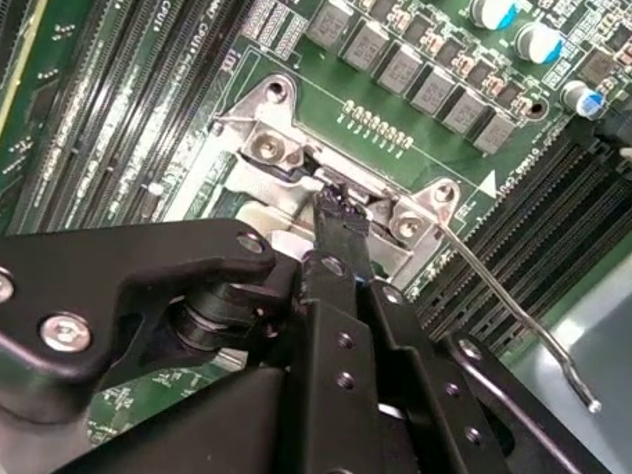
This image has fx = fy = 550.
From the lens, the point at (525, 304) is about 18 cm away.
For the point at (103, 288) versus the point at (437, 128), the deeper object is the point at (437, 128).
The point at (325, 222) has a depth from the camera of 15 cm.
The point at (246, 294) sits 11 cm from the camera.
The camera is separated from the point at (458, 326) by 18 cm.
